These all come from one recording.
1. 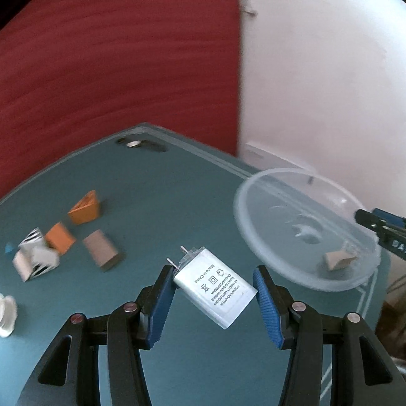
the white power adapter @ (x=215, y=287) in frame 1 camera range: 4.0 inches
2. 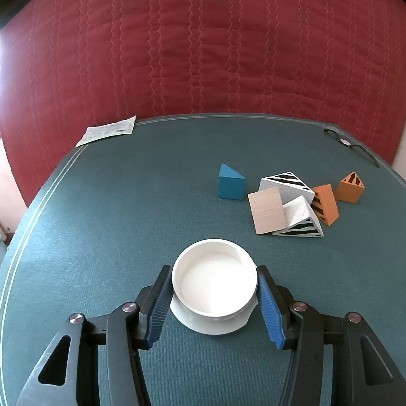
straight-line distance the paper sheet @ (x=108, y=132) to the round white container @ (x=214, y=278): 16.5 inches
